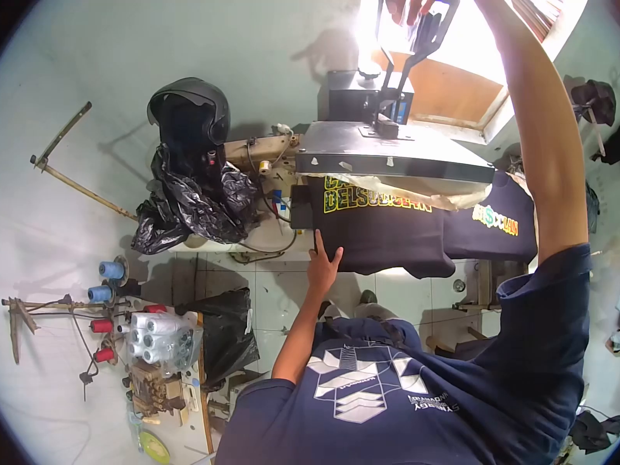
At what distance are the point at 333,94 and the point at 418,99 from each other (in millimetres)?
624

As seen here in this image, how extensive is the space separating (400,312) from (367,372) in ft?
4.341

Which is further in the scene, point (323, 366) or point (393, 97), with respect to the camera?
point (393, 97)

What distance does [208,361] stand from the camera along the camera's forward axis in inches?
34.87

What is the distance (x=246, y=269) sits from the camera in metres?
1.629

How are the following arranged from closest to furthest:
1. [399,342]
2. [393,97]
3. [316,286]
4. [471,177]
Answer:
[471,177] < [393,97] < [399,342] < [316,286]

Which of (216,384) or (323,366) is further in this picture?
(216,384)

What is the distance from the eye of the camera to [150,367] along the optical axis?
639 millimetres

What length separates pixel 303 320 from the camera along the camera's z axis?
1.711 feet

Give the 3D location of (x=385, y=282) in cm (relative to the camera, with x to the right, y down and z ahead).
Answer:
(51.2, 34.3, 153.8)

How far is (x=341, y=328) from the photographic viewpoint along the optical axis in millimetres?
568

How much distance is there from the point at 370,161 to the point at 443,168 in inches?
5.28

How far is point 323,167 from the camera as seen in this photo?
0.378 meters

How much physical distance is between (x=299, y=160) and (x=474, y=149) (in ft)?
3.392

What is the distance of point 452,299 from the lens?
1.457 m

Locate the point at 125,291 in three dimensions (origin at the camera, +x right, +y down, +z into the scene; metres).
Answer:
(-0.743, 0.233, 0.720)

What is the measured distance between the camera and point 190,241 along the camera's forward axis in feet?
2.285

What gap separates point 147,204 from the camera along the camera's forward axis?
0.626 m

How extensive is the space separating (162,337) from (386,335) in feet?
2.247

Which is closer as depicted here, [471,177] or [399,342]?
[471,177]

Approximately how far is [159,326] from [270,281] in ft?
3.198

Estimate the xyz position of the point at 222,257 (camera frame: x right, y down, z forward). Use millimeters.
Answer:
(-652, 188, 1686)

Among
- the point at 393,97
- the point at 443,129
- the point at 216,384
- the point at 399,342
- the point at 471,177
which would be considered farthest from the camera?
the point at 443,129
